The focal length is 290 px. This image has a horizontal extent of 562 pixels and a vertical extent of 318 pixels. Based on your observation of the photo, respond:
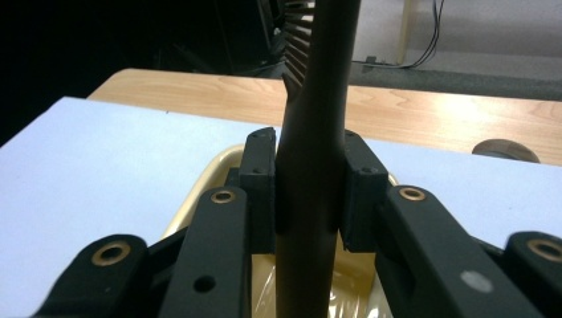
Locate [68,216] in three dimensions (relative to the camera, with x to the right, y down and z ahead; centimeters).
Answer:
(-20.4, 5.6, 27.4)

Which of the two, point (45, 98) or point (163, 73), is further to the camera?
point (45, 98)

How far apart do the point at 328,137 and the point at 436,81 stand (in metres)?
1.426

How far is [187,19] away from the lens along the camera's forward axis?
1.200 meters

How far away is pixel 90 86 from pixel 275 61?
85.3 centimetres

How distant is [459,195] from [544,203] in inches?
2.05

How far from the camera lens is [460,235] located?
0.061m

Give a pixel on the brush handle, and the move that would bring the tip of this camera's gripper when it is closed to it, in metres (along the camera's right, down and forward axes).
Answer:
(325, 80), offset (0.003, -0.028, -0.034)

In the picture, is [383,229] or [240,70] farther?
[240,70]

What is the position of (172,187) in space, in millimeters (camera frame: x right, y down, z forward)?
(-102, 27, 274)

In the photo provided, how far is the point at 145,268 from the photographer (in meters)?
0.061

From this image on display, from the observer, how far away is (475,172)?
22.4cm

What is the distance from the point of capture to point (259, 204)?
82mm

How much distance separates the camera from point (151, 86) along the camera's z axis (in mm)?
437

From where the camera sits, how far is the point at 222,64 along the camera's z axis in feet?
4.462

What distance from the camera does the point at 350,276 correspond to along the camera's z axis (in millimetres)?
191

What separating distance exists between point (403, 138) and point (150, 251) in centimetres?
26.9
